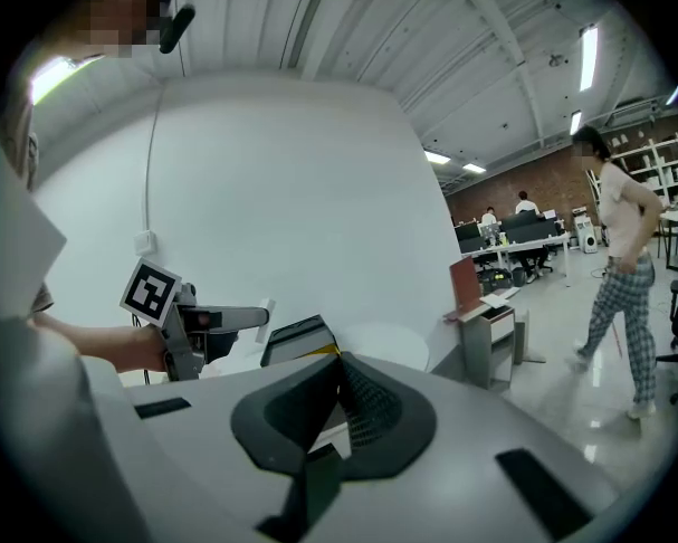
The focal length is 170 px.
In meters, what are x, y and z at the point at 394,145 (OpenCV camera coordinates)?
(0.433, -0.991, 1.106)

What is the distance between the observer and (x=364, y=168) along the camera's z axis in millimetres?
955

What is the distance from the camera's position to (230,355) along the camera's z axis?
59.5cm

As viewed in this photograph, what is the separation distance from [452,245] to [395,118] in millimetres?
1263

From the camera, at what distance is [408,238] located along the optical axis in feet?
3.401

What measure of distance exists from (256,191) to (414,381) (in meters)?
0.867

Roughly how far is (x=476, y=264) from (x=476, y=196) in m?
2.337

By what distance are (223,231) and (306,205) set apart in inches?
15.63

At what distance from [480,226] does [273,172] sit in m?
3.641

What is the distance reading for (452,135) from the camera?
7.174 feet

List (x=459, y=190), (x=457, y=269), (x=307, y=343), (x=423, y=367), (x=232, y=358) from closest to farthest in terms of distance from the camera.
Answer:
1. (x=423, y=367)
2. (x=307, y=343)
3. (x=232, y=358)
4. (x=457, y=269)
5. (x=459, y=190)

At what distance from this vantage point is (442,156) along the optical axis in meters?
2.185

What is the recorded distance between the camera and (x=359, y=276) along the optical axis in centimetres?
86.5

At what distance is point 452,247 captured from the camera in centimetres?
125.9

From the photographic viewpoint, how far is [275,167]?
0.739 metres

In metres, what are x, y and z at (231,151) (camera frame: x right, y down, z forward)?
(-0.538, -0.595, 0.656)

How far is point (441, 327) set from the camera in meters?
1.113

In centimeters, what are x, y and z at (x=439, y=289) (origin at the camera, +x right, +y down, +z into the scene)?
(74.3, 13.8, 113.0)

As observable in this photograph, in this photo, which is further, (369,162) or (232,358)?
(369,162)

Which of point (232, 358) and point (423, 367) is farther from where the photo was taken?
point (232, 358)

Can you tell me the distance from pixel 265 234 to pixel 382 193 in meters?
0.739

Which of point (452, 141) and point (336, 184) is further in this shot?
point (452, 141)

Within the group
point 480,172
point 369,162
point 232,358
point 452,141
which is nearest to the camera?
point 232,358
